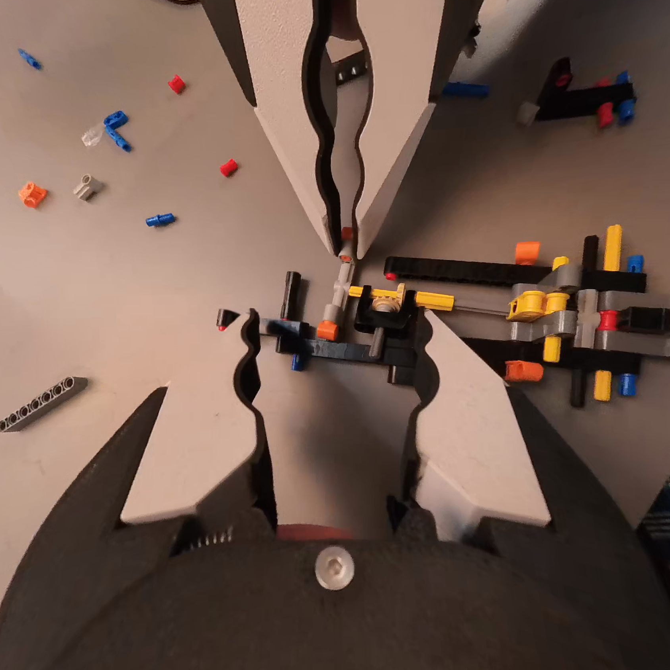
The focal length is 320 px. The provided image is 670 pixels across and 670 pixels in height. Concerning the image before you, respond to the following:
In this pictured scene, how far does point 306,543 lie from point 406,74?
12.8cm

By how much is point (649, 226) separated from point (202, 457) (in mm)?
194

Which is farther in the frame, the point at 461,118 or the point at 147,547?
the point at 461,118

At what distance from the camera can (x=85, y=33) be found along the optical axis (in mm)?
252

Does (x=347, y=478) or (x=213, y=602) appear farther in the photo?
(x=347, y=478)

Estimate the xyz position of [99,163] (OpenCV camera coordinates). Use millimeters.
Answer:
(-158, -114, 220)

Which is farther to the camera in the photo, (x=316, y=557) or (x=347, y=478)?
(x=347, y=478)

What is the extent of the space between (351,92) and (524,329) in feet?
0.534

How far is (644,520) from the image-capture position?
13.6 centimetres

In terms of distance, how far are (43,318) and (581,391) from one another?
0.959ft

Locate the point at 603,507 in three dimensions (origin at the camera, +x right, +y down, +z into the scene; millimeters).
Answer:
(51, 33, 60)

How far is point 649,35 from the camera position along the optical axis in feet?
0.517

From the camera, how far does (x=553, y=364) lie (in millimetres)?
132

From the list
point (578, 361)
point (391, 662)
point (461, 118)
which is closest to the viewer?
point (391, 662)

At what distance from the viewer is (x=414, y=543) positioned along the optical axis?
0.166 ft

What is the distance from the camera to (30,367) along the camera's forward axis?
7.74 inches

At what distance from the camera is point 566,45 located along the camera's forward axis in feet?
0.544

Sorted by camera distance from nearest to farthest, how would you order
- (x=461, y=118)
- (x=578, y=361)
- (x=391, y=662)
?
(x=391, y=662), (x=578, y=361), (x=461, y=118)

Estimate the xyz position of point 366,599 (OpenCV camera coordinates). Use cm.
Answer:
(0.5, 3.8, 4.5)

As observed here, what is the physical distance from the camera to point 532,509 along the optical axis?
5.9cm

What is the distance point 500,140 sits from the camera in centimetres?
16.3

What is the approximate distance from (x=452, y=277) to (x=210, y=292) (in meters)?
0.127

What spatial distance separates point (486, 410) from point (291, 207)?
5.86 inches
